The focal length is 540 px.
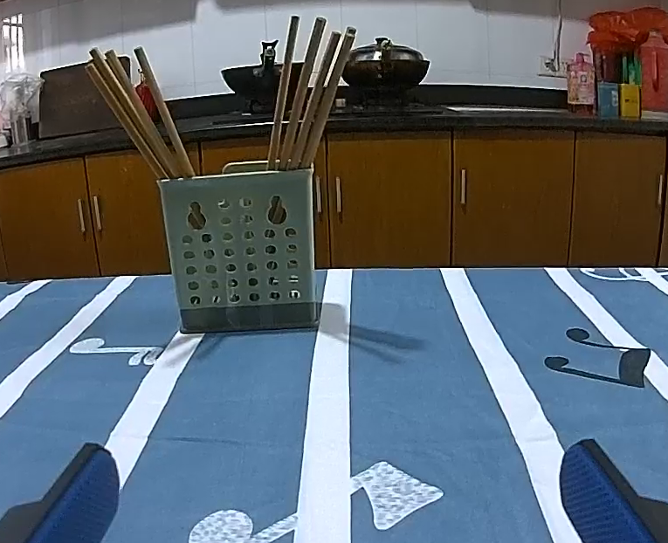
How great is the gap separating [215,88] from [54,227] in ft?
2.759

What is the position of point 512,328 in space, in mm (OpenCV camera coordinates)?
(161, 51, 467)

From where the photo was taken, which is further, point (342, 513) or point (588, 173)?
point (588, 173)

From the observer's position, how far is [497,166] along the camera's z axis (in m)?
1.588

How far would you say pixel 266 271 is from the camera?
0.468 meters

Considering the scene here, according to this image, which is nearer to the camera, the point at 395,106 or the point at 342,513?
the point at 342,513

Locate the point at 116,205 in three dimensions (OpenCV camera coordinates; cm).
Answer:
(-67.8, -21.1, 157.8)

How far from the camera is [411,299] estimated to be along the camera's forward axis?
540 mm

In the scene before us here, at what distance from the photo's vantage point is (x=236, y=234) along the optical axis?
45.3cm

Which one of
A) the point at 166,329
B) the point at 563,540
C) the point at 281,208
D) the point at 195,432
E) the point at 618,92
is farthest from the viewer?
the point at 618,92

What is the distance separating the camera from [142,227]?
1605mm

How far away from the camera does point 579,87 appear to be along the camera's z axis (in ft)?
6.409

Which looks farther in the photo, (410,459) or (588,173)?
(588,173)

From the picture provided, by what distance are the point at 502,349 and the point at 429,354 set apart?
0.209 ft

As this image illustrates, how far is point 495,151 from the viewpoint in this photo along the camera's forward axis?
157.2cm

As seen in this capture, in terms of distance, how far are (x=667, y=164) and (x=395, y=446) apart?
1768 mm

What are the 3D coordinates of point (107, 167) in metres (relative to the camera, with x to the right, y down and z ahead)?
(-0.696, -0.328, 1.537)

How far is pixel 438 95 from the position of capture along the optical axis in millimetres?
2053

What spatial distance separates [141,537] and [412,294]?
37.9 cm

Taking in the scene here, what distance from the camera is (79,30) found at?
1909 millimetres

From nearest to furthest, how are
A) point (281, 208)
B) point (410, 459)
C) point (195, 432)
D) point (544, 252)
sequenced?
point (410, 459)
point (195, 432)
point (281, 208)
point (544, 252)

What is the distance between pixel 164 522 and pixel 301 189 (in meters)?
0.283

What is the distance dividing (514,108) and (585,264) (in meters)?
0.747
